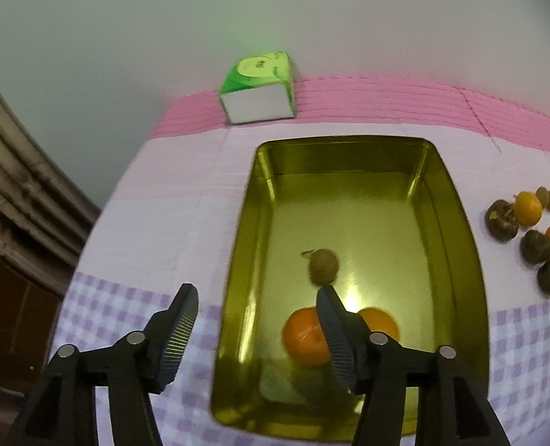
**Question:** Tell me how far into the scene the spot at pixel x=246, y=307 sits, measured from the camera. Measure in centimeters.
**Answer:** 18.7 centimeters

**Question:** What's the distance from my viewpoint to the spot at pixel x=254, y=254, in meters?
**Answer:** 0.211 meters

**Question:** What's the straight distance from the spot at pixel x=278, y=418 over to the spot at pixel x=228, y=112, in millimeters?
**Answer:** 359 millimeters

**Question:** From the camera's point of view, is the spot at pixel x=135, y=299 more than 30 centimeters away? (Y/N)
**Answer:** N

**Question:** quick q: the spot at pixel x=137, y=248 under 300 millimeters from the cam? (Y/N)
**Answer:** Y

